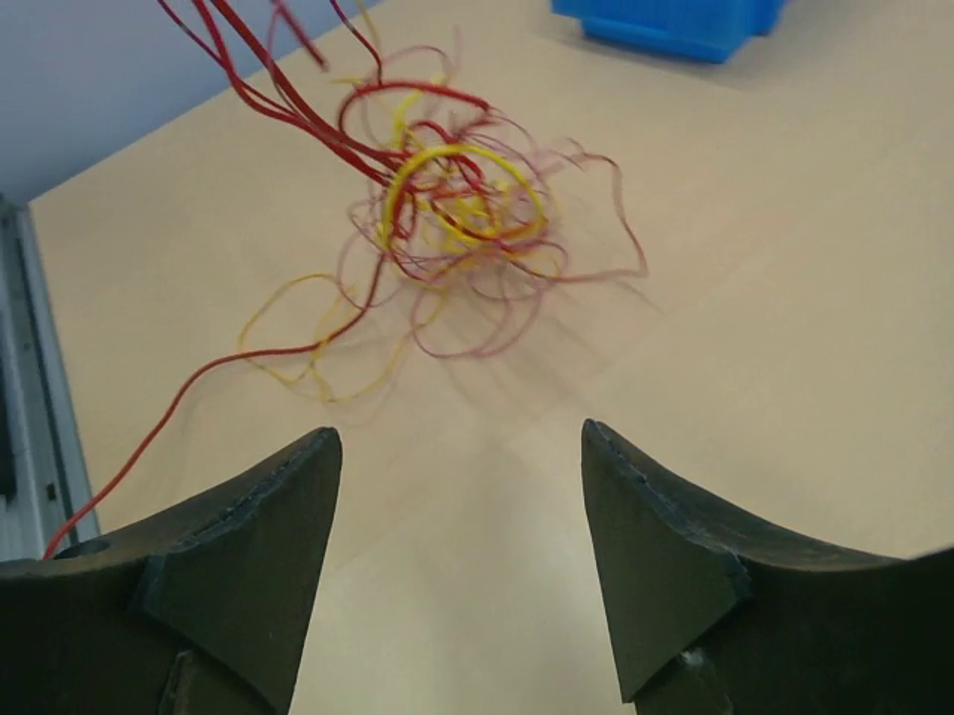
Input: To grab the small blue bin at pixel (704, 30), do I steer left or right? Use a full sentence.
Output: The lateral correction needed for the small blue bin at pixel (704, 30) is to the right.
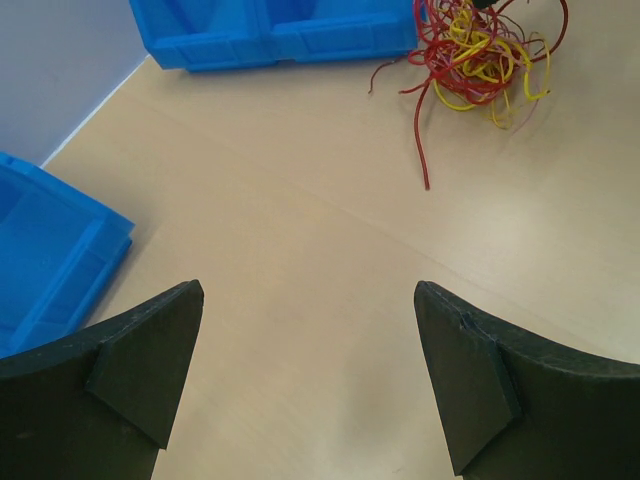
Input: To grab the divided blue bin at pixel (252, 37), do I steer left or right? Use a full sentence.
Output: The lateral correction needed for the divided blue bin at pixel (252, 37) is to the left.
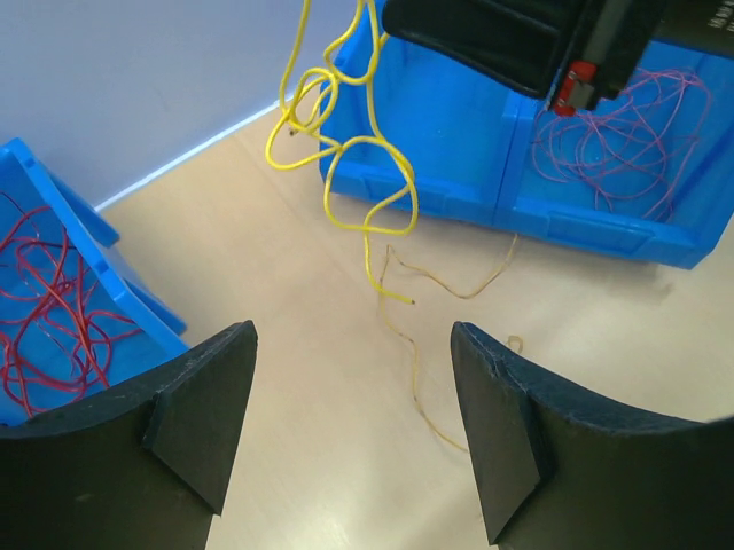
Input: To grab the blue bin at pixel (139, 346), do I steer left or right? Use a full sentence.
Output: The lateral correction needed for the blue bin at pixel (139, 346) is to the left.
